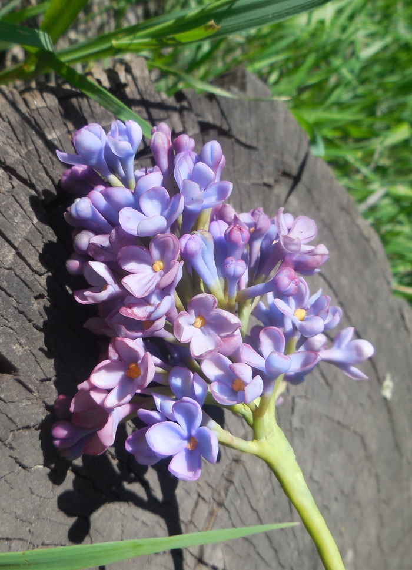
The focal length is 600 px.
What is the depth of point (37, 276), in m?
0.164
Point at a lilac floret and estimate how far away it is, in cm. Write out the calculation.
Pixel: (184, 440)
Opposite edges: (175, 402), (194, 480)
Span in pixels = sqrt((194 - 175)^2 + (480 - 402)^2) = 80 px
Physical span ≈ 1.9 cm
Depth = focal length * physical span / span in pixels = 600 * 1.9 / 80 = 14.2 cm
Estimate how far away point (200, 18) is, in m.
0.183
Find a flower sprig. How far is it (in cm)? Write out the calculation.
Pixel: (186, 304)
Opposite edges: (133, 124), (324, 561)
Span in pixels = sqrt((324 - 133)^2 + (561 - 124)^2) = 477 px
Physical span ≈ 12.2 cm
Depth = focal length * physical span / span in pixels = 600 * 12.2 / 477 = 15.3 cm
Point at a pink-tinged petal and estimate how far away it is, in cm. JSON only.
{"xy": [166, 438], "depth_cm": 14.1}
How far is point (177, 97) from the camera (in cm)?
21.2
